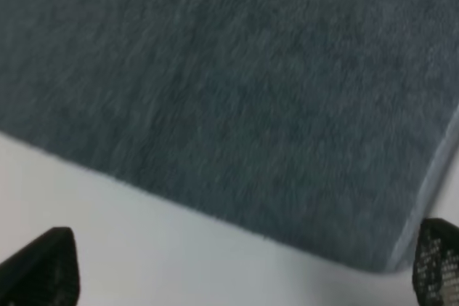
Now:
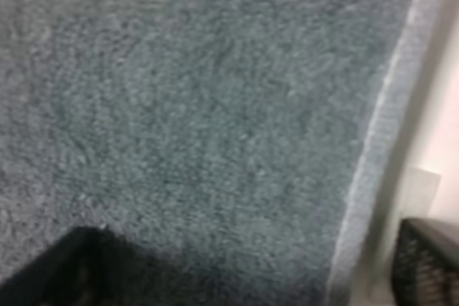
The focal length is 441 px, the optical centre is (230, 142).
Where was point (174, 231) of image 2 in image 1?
[378, 89]
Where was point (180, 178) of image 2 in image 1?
[390, 62]
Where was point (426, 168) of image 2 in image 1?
out of view
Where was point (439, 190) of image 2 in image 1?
out of view
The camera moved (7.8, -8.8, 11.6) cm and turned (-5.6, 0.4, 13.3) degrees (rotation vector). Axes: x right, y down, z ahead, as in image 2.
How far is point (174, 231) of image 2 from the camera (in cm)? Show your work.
Same point in image 1: (378, 89)
Lens distortion: small
With the camera's turn undone = (378, 89) rotated by (5.6, -0.4, -13.3) degrees = (356, 12)
Parallax in y = 12 − 231 = -219 px
Pixels from centre = 12 − 142 = -130 px
Depth = (focal length × move down − pixels from centre × move ahead) ÷ parallax = (441 × (-8.8) − (-130) × 11.6) ÷ (-219) = (-3880.8 − (-1508)) ÷ (-219) = -2372.8 ÷ (-219) = 10.8 cm
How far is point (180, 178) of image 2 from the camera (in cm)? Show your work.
Same point in image 1: (390, 62)
Lens distortion: small
With the camera's turn undone = (390, 62) rotated by (5.6, -0.4, -13.3) degrees = (363, -18)
Parallax in y = -18 − 178 = -196 px
Pixels from centre = -18 − 142 = -160 px
Depth = (focal length × move down − pixels from centre × move ahead) ÷ parallax = (441 × (-8.8) − (-160) × 11.6) ÷ (-196) = (-3880.8 − (-1856)) ÷ (-196) = -2024.8 ÷ (-196) = 10.3 cm
